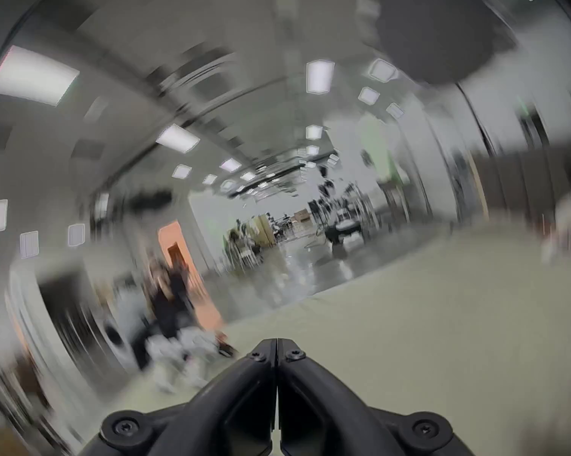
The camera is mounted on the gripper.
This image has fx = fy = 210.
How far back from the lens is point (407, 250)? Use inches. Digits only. 87.5
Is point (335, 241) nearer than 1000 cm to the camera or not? yes
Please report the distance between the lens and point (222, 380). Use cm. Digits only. 6.3
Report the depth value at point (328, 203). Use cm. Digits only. 417.5
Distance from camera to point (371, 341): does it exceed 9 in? yes
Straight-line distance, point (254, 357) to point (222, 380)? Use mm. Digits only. 20
